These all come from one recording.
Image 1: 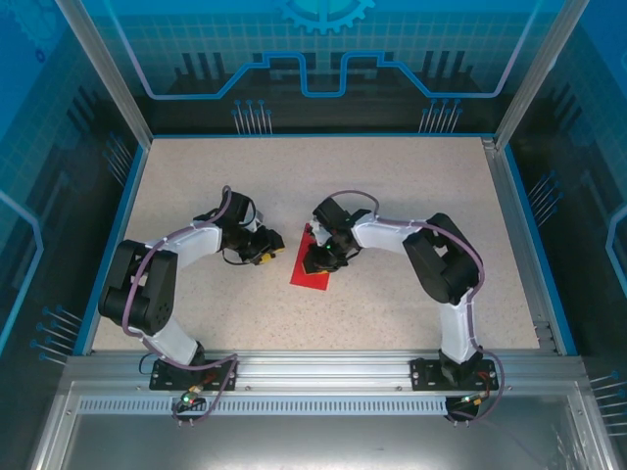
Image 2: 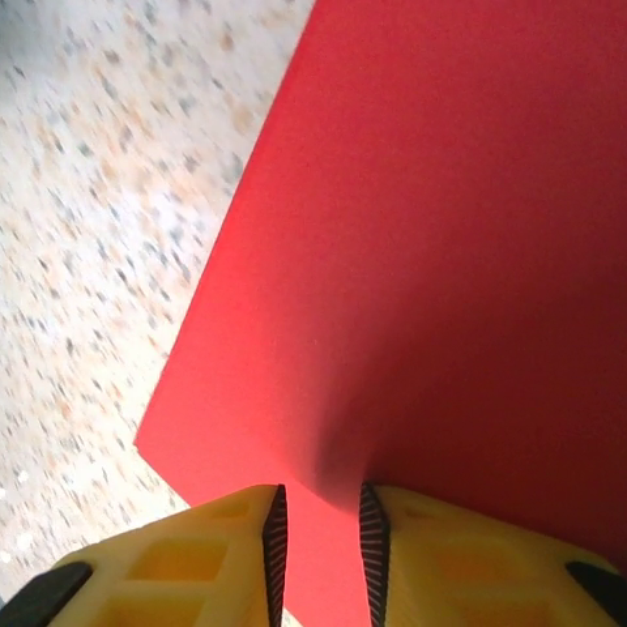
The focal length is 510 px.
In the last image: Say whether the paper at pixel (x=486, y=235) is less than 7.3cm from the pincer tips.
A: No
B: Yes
B
